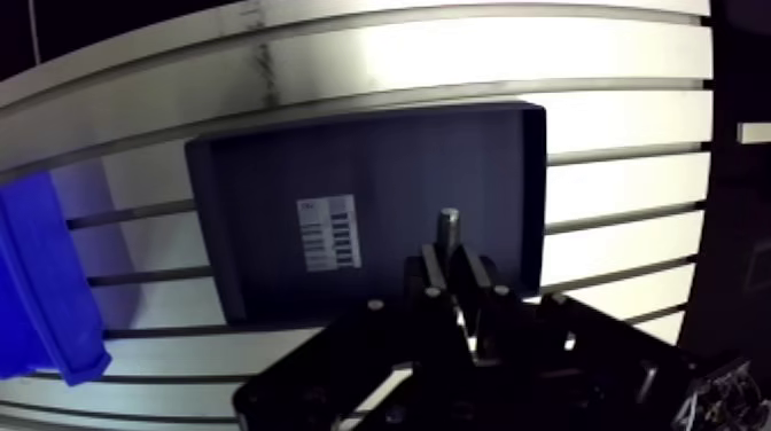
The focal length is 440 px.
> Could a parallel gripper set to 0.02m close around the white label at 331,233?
No.
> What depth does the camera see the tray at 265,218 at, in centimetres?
That's 27.6cm.
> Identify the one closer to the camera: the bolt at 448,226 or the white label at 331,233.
The bolt sits closer.
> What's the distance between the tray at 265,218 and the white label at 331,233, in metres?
Estimated: 0.043m.
